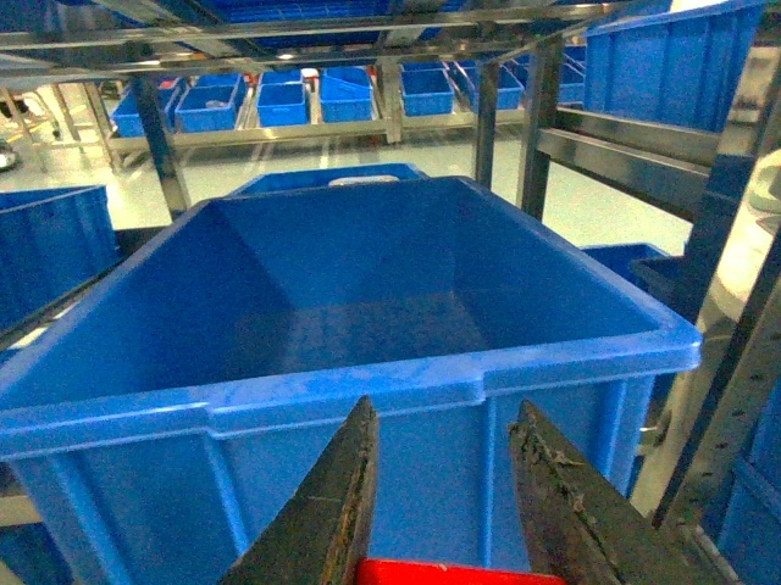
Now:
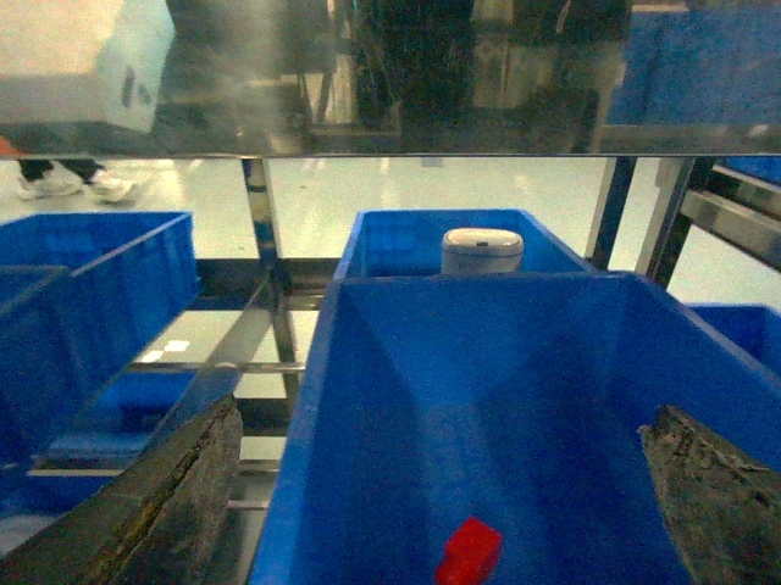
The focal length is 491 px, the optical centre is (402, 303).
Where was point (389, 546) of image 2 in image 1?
hidden
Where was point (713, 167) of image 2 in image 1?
[557, 108]
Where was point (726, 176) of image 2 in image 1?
[568, 114]
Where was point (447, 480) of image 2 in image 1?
[303, 352]
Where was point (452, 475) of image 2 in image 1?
[308, 349]
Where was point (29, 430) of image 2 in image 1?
out of view
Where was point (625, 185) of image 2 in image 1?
[493, 133]
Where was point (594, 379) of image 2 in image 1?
[441, 275]
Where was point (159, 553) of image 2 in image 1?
on the gripper
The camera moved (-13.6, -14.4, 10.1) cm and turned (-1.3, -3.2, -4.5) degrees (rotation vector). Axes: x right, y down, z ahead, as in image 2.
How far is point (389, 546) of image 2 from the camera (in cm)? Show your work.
Same point in image 1: hidden, so can't triangulate
Depth by eye ≈ 43.2 cm
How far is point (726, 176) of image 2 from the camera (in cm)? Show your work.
Same point in image 1: (568, 114)
Lens distortion: small
Corrected for the turn = (568, 114) rotated by (1.3, 3.2, 4.5) degrees = (616, 112)
Shift in x = 616 - 726 = -110 px
Pixels from centre = 616 - 402 = 214 px
Depth = (focal length * move right - pixels from centre * move ahead) / shift = (491 * (-13.6) - 214 * 10.1) / (-110) = (-6677.6 - 2161.4) / (-110) = -8839 / (-110) = 80.4 cm
